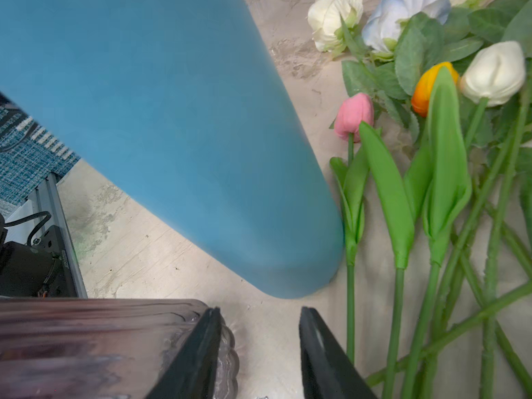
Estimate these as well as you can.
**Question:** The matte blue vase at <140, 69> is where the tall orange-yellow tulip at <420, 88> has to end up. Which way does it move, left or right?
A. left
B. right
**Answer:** A. left

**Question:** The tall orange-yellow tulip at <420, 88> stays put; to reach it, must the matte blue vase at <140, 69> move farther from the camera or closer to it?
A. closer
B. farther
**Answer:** B. farther

